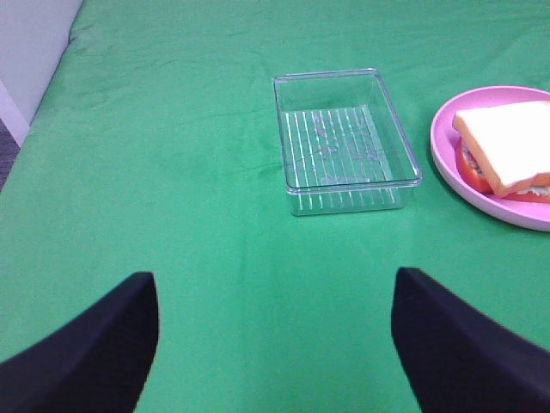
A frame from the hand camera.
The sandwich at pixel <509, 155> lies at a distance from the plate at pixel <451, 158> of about 6.5 cm.
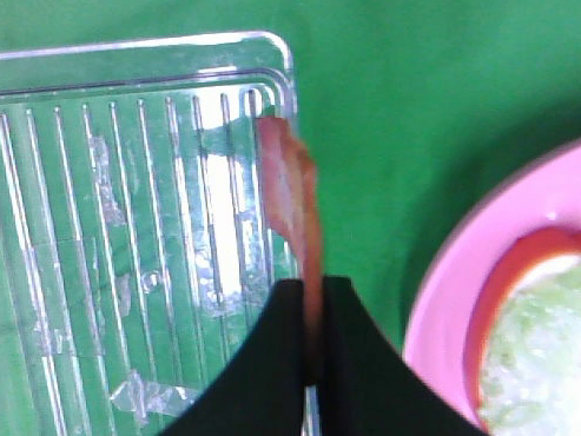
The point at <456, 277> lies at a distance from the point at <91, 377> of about 16.3 cm.
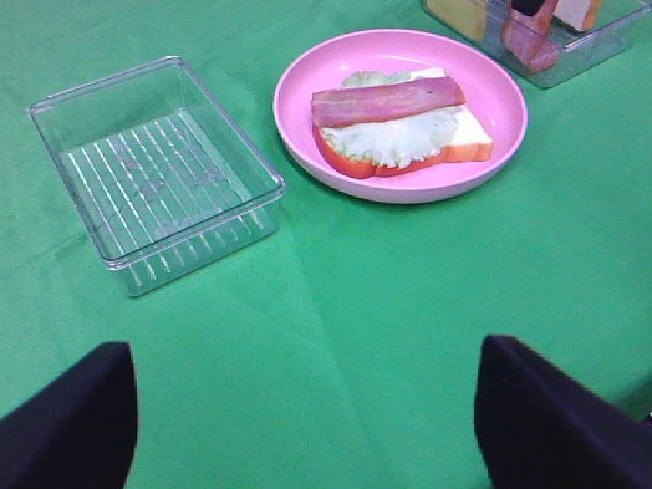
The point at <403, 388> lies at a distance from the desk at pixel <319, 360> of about 5.6 cm.
